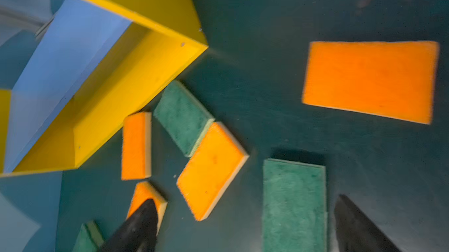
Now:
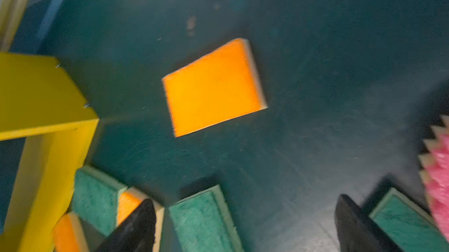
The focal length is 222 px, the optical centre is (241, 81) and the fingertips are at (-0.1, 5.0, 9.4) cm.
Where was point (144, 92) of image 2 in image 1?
[272, 45]
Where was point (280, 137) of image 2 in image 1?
[430, 159]
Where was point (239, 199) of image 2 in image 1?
[344, 190]
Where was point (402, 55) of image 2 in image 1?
out of view
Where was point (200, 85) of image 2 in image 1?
[358, 67]
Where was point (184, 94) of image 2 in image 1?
[332, 68]
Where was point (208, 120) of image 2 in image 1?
[350, 104]
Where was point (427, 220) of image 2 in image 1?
out of view
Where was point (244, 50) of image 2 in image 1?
[434, 57]
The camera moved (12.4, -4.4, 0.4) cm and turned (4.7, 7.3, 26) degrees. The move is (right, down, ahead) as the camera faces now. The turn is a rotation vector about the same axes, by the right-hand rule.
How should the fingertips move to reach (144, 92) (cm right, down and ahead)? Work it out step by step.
Same point in image 1: (272, 45)
Lens distortion: small
With the camera's turn undone = (272, 45) rotated by (-4.7, -7.3, -26) degrees = (230, 60)
Disparity in x = 230 - 144 = 86 px
Pixels from centre = 230 - 241 = -11 px
Depth = (focal length × move right - pixels from centre × move ahead) / disparity = (222 × 12.4 - (-11) × 0.4) / 86 = (2752.8 - (-4.4)) / 86 = 2757.2 / 86 = 32.1 cm
Right of the camera = (x - centre x) × depth / focal length = (144 - 241) × 32.1 / 222 = -14.0 cm
Down from the camera = (y - centre y) × depth / focal length = (92 - 81) × 32.1 / 222 = 1.6 cm
Offset = (right, down, depth) - fingertips = (-14.0, 1.6, 32.1) - (-0.1, 5.0, 9.4) = (-13.9, -3.4, 22.7) cm
Between the fingers? no
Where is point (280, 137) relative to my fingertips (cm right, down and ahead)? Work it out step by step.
Same point in image 1: (430, 159)
Lens distortion: small
With the camera's turn undone = (430, 159) rotated by (-4.7, -7.3, -26) degrees = (406, 92)
Disparity in x = 406 - 280 = 126 px
Pixels from centre = 406 - 241 = 165 px
Depth = (focal length × move right - pixels from centre × move ahead) / disparity = (222 × 12.4 - 165 × 0.4) / 126 = (2752.8 - 66) / 126 = 2686.8 / 126 = 21.3 cm
Right of the camera ≈ 3.8 cm
Down from the camera ≈ 5.0 cm
Offset = (right, down, depth) - fingertips = (3.8, 5.0, 21.3) - (-0.1, 5.0, 9.4) = (3.9, 0.0, 11.9) cm
Between the fingers? no
